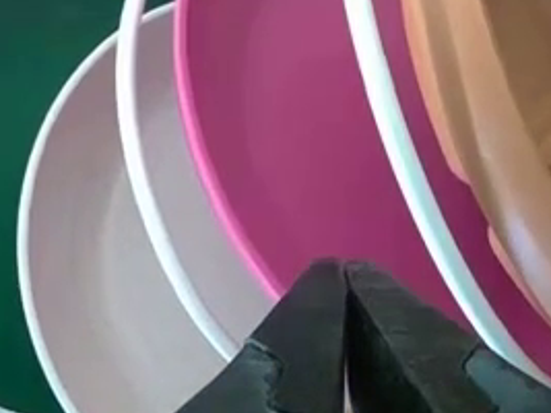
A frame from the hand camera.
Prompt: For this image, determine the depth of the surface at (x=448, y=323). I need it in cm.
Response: about 8.0 cm

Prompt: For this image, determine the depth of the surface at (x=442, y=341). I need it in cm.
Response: about 7.5 cm

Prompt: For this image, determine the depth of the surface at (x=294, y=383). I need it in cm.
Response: about 6.5 cm

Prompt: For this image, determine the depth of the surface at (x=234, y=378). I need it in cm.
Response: about 6.6 cm

